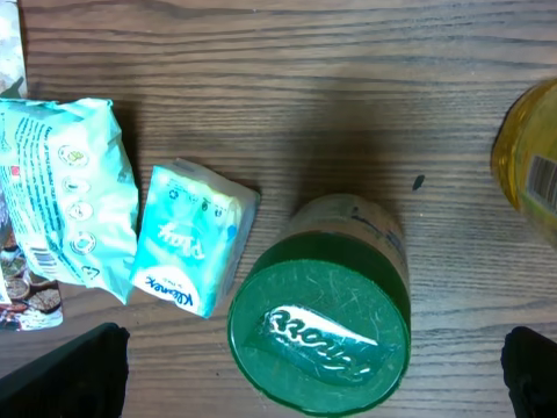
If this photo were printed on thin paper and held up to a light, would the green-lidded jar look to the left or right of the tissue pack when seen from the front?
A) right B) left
A
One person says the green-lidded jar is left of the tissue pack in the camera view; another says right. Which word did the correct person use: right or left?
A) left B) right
B
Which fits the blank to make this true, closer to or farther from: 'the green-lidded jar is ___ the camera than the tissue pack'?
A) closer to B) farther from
A
